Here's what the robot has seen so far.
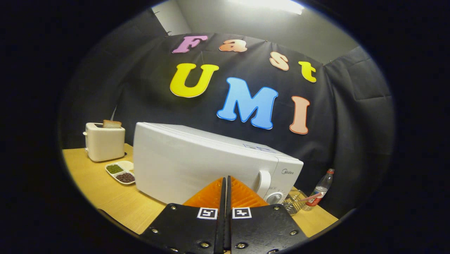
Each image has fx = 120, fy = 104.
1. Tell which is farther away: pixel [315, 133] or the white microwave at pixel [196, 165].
pixel [315, 133]
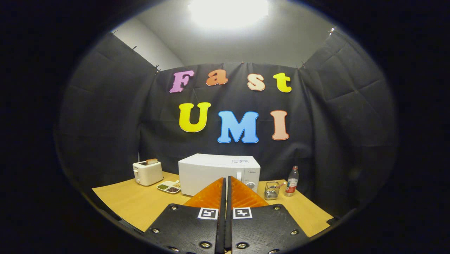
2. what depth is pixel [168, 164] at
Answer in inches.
35.1 in
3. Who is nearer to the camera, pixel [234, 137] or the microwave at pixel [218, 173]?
the microwave at pixel [218, 173]
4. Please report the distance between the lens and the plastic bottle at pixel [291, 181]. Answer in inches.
18.7 in
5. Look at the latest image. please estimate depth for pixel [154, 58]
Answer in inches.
52.3 in
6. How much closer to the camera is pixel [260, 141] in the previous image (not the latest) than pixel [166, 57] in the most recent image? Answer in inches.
41.0 in
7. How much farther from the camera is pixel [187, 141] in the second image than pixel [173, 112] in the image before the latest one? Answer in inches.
12.5 in
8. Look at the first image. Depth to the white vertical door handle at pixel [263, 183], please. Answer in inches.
6.3 in
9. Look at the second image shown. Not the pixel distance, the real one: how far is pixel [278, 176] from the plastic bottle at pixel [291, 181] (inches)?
13.9 in
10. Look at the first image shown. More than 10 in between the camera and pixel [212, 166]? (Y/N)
N
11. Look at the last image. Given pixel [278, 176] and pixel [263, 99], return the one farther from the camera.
pixel [263, 99]
